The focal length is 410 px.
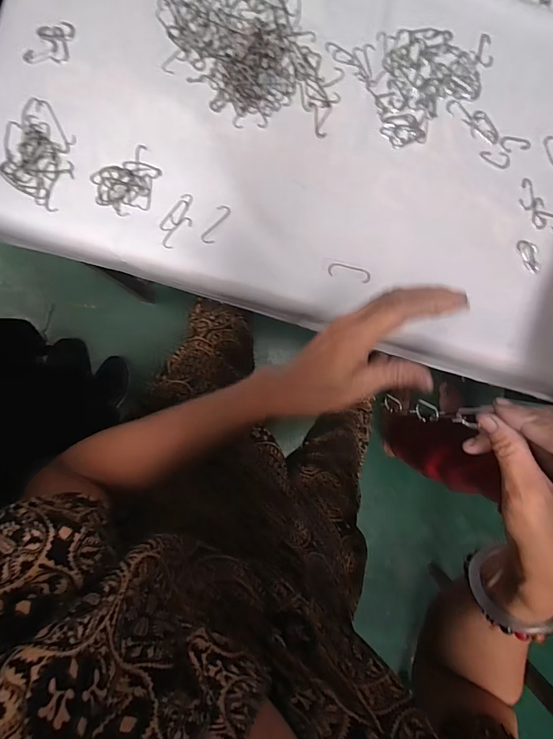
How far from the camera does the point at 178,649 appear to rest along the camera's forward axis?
22.9 cm

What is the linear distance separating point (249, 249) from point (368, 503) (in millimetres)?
1086

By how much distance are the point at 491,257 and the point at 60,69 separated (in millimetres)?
520

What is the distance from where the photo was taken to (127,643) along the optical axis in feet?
0.70

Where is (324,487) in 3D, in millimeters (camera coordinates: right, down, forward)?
(78, 190, 647)

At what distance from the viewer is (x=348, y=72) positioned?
0.46m

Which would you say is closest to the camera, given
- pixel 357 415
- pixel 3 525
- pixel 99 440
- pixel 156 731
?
pixel 156 731

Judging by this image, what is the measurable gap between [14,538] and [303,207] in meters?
0.41

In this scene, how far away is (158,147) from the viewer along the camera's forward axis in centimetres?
44.9

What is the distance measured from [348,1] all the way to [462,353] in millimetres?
419

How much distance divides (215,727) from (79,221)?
1.481ft

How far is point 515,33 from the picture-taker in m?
0.47

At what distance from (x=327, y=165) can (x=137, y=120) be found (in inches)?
8.33

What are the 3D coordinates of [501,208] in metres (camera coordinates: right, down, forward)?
(0.269, -0.191, 0.482)

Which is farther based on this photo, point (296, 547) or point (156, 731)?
point (296, 547)

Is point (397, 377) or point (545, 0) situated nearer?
point (397, 377)

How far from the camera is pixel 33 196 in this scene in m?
0.44

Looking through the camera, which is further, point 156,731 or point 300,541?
point 300,541

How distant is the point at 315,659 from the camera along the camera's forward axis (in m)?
0.29

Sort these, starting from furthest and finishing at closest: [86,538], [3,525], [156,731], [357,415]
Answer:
[357,415] → [86,538] → [3,525] → [156,731]

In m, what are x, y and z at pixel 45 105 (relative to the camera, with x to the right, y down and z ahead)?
(-0.244, -0.279, 0.438)

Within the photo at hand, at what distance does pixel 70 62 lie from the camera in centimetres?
43.9

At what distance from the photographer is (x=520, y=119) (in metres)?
0.48
